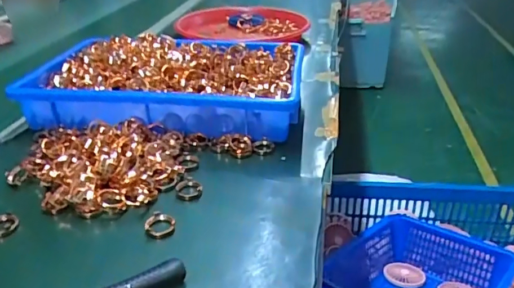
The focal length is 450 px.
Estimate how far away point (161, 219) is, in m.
0.412
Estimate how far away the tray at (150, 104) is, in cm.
63.5
